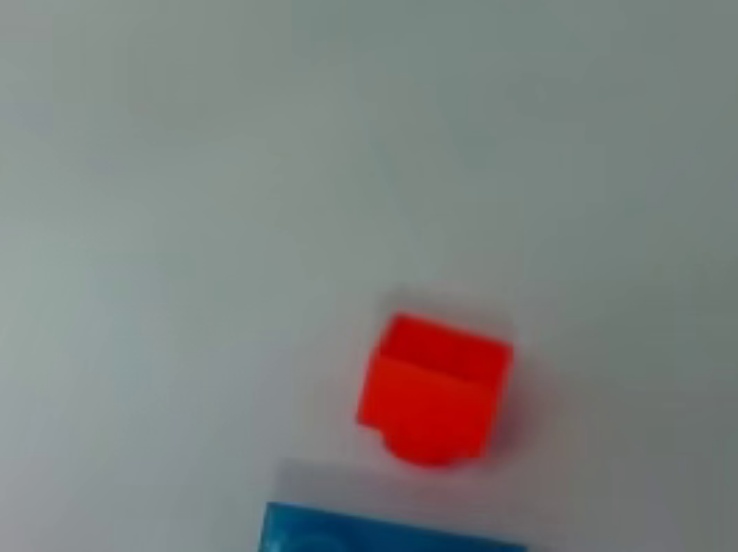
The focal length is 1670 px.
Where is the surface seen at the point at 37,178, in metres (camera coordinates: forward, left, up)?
(0.216, 0.043, 0.013)

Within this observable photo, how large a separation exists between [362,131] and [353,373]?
0.032 m

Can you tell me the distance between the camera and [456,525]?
0.203m

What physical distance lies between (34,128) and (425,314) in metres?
0.057

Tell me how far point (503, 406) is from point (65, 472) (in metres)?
0.055

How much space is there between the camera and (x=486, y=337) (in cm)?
20.9

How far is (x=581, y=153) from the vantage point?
0.703 feet

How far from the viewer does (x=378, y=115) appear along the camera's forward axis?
21.7cm

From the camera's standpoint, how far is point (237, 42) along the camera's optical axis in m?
0.220

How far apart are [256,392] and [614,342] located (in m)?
0.045

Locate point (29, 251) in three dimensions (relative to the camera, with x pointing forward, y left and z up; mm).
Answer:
(214, 44, 3)

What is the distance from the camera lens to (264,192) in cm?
21.4

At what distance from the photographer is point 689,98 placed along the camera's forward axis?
216 millimetres

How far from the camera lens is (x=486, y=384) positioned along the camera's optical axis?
0.196 m

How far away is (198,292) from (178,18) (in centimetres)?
3.8

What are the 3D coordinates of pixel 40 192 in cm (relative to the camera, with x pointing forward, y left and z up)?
(21.5, 4.2, 1.1)

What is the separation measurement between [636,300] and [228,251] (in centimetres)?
5.1

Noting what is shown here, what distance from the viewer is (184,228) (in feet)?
0.701
